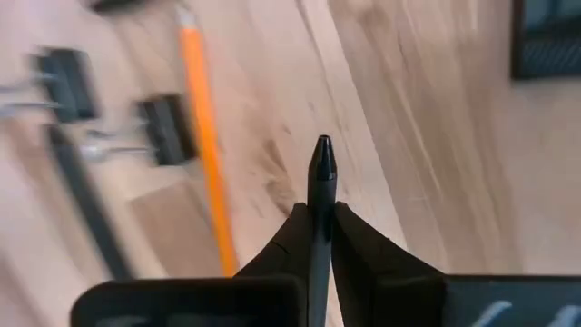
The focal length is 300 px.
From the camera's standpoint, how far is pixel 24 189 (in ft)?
0.503

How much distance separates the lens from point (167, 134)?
0.140m

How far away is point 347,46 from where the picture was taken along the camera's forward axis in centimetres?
12.8

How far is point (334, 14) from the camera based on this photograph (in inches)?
4.92

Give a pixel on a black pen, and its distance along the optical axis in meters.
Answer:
(323, 163), 0.098 meters

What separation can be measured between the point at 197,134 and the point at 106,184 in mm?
57

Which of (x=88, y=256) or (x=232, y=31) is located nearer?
(x=232, y=31)

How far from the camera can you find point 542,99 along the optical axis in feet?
0.428

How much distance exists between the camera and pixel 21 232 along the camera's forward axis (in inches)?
6.32

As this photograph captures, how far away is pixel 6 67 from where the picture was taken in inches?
5.39

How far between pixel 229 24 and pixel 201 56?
0.062 feet

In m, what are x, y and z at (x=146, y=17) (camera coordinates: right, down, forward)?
(-0.066, -0.064, 0.128)

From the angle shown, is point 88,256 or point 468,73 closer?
point 468,73

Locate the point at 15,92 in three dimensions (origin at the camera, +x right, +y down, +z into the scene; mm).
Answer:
(-135, -34, 140)

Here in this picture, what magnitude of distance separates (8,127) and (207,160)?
3.97 inches

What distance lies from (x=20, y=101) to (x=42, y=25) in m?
0.038

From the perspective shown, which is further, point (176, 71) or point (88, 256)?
point (88, 256)

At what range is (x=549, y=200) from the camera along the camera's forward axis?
0.143 m
